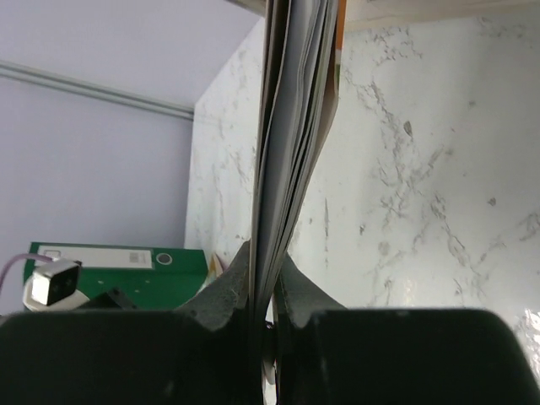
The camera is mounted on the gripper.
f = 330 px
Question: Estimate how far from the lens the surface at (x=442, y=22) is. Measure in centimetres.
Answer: 26.4 centimetres

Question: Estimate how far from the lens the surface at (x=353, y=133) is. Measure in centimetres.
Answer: 34.2 centimetres

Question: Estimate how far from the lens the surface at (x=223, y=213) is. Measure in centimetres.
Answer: 64.8 centimetres

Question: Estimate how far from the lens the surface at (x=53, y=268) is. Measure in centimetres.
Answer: 36.9 centimetres

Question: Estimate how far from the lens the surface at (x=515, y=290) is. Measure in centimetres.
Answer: 19.9 centimetres

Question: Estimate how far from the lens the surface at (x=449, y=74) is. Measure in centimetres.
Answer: 25.4 centimetres

